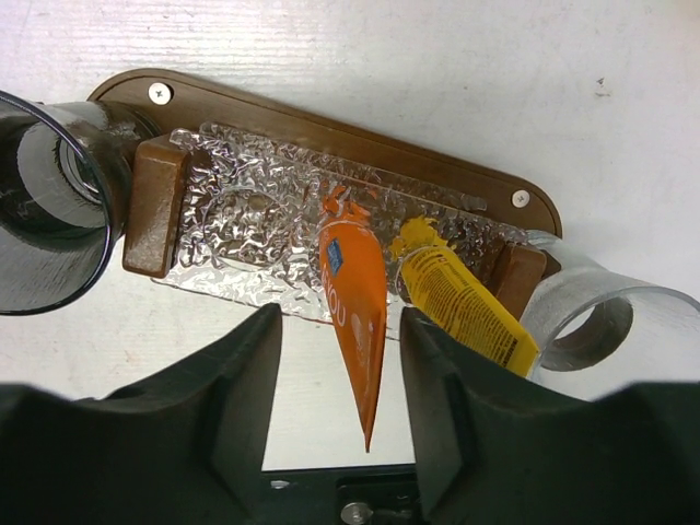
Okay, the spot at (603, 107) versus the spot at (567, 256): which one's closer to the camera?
The spot at (567, 256).
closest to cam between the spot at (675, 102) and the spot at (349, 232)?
Going with the spot at (349, 232).
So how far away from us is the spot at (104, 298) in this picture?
Approximately 0.310 metres.
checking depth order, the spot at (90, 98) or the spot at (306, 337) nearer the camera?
The spot at (90, 98) is nearer the lens.
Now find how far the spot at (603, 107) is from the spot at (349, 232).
Roughly 0.213 metres in a straight line.
